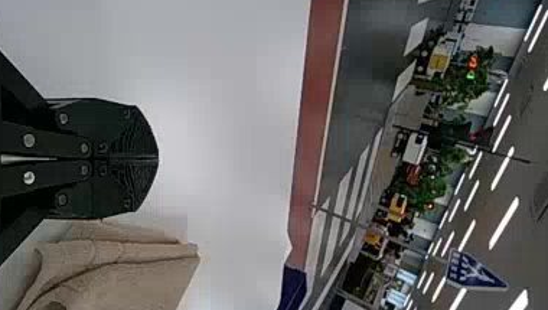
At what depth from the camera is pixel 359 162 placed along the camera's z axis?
17.646 feet

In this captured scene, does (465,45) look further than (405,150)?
Yes

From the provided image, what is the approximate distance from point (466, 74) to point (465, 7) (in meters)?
3.752

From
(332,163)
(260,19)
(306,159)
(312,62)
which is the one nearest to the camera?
(260,19)

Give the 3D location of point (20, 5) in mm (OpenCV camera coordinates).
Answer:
(-165, -98, 197)

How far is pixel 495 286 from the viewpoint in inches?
110.83

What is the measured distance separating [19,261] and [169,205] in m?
0.161

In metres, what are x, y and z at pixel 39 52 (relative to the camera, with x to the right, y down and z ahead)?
(-0.166, -0.073, 0.214)

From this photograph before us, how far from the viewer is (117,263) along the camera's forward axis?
323 millimetres

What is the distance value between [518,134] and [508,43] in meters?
4.737

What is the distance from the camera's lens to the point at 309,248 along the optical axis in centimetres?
432.6

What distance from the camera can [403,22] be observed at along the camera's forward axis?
5099 mm

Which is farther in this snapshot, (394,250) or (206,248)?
(394,250)

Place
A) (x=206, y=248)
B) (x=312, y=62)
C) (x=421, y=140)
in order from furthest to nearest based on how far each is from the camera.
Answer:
(x=421, y=140) > (x=312, y=62) > (x=206, y=248)

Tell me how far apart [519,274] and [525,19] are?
912.7cm

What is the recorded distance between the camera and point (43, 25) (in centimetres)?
21.1

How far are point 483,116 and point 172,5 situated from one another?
12438mm

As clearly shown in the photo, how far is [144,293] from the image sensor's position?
1.164 feet

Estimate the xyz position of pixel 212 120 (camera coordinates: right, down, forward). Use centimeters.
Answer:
(-8.0, -4.5, 40.4)

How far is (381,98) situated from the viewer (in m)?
5.372

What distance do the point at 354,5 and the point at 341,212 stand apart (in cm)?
328.5

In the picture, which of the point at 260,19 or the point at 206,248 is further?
the point at 206,248

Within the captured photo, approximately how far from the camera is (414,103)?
8.150 metres
